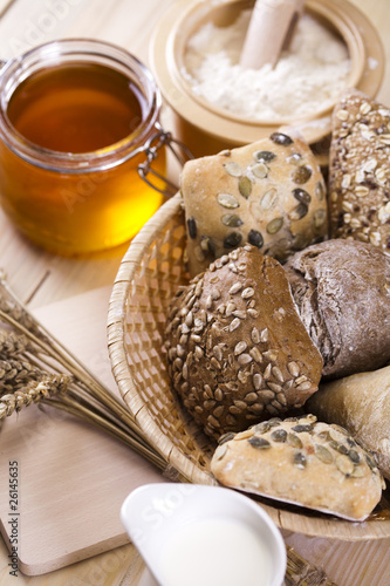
true width of the seeded bread roll at (240,343) (cm): 9.5
